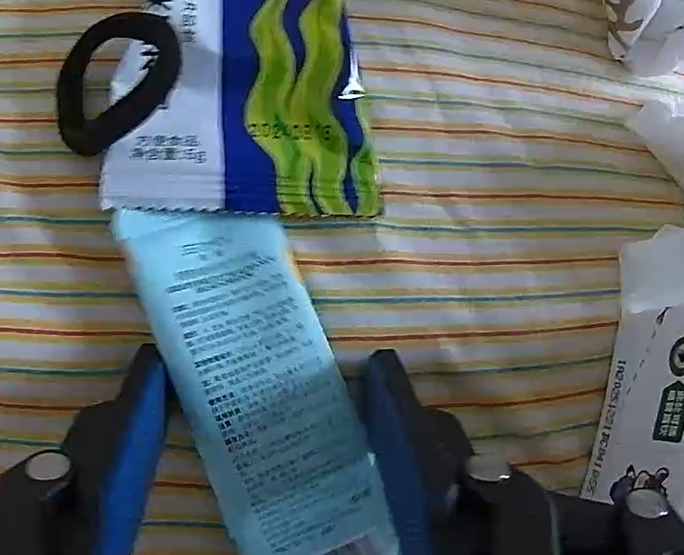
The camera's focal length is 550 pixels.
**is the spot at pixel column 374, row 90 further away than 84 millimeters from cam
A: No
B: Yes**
B

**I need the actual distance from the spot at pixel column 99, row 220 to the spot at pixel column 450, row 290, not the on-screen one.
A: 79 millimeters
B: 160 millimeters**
A

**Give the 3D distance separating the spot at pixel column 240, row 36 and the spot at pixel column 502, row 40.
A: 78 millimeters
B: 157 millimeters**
A

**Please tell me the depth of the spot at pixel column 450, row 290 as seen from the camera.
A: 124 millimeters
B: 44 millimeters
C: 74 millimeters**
A

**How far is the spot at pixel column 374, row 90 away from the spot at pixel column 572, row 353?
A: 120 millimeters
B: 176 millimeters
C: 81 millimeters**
C

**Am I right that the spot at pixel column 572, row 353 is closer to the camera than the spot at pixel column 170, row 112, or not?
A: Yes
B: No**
B

